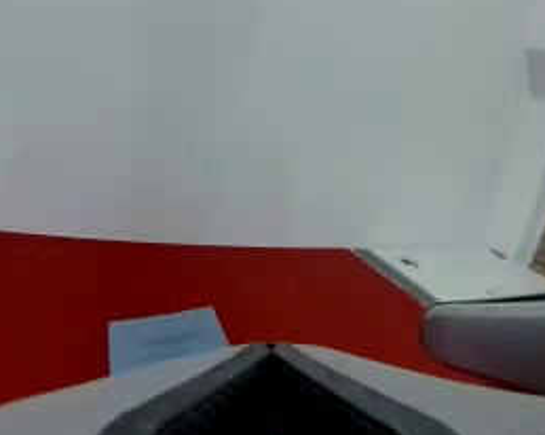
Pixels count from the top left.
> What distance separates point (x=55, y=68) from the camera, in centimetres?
46.4 cm
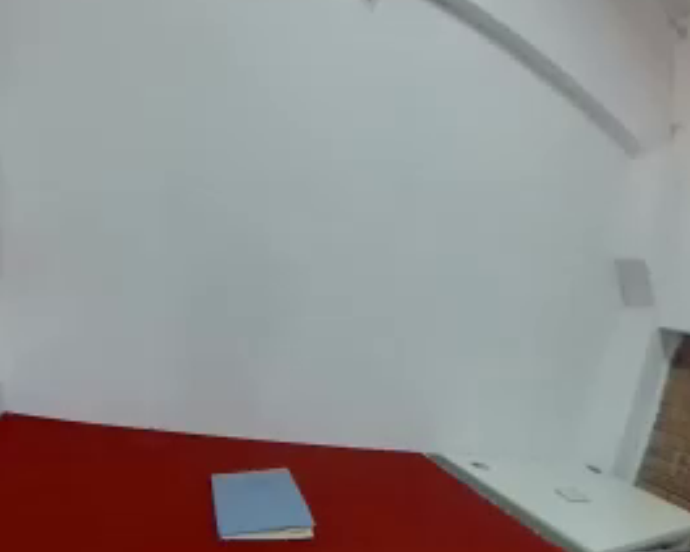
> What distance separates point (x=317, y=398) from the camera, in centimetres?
103.9 cm
